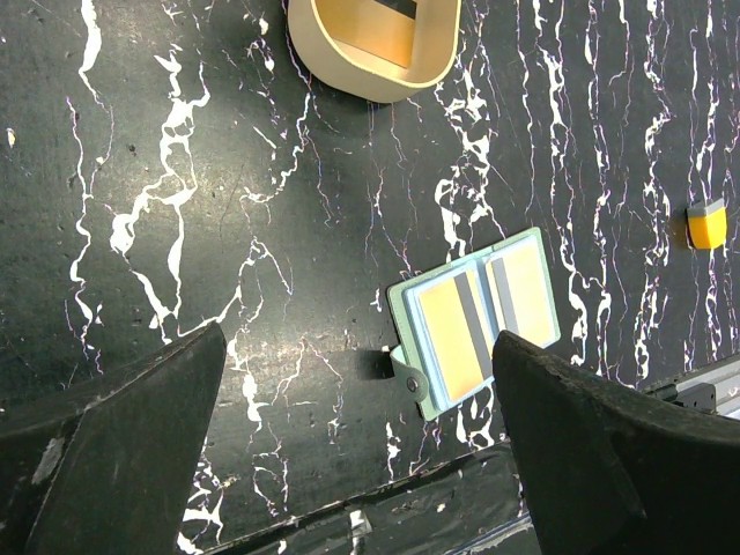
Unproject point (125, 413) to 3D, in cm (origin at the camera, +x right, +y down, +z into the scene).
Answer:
(-4.6, 2.6, 8.8)

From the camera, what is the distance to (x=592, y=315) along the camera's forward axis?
431 mm

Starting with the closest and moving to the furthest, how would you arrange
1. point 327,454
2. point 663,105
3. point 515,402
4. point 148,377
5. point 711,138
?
point 148,377
point 515,402
point 327,454
point 663,105
point 711,138

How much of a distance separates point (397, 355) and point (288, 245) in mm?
108

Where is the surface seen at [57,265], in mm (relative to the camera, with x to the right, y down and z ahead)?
(-150, -8, 221)

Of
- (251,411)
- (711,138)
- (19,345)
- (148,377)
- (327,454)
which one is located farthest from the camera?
(711,138)

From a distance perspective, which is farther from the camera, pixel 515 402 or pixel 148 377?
pixel 515 402

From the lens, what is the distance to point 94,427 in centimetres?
7.8

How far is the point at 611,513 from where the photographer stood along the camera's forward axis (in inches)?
3.06

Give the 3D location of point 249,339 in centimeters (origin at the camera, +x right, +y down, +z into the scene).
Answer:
(-6.7, 3.5, 26.9)

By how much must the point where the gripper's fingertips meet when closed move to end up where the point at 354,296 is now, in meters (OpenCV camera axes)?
(-0.003, -0.008, 0.154)

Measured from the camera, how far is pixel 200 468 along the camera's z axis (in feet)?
0.843

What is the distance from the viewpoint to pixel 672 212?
49.8 centimetres

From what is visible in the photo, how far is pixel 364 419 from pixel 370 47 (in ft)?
0.816

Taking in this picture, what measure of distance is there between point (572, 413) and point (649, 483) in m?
0.024

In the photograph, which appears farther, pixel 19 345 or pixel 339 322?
pixel 339 322

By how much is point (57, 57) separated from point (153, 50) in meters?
0.045

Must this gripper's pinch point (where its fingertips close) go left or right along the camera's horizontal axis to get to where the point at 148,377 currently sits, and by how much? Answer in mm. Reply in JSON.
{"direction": "left", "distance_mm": 45}

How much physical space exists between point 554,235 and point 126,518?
39.1 cm

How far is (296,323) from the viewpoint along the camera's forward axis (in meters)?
0.283

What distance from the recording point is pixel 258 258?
10.64 inches

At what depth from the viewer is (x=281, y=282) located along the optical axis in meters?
0.278

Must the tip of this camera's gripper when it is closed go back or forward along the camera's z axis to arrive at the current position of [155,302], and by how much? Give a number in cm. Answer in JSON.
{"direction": "forward", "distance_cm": 9.4}

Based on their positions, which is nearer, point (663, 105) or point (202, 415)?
point (202, 415)

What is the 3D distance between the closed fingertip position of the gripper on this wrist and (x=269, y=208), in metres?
0.148

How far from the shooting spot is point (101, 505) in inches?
3.17

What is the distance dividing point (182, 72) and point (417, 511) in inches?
13.10
